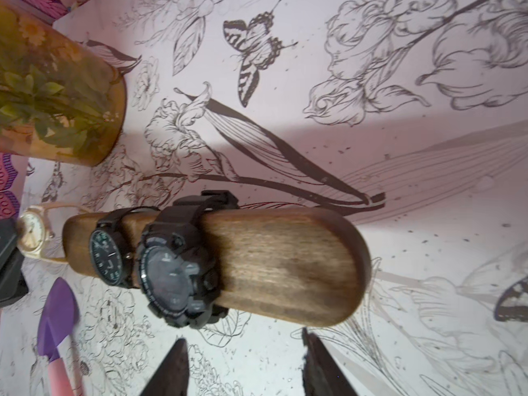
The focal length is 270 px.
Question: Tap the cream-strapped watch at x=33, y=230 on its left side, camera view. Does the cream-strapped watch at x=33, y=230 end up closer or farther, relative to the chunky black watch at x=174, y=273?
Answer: Closer

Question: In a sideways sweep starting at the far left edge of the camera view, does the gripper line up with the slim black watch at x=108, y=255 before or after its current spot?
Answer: Before

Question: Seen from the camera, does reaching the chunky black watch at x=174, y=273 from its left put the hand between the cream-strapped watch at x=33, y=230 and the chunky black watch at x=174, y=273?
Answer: Yes

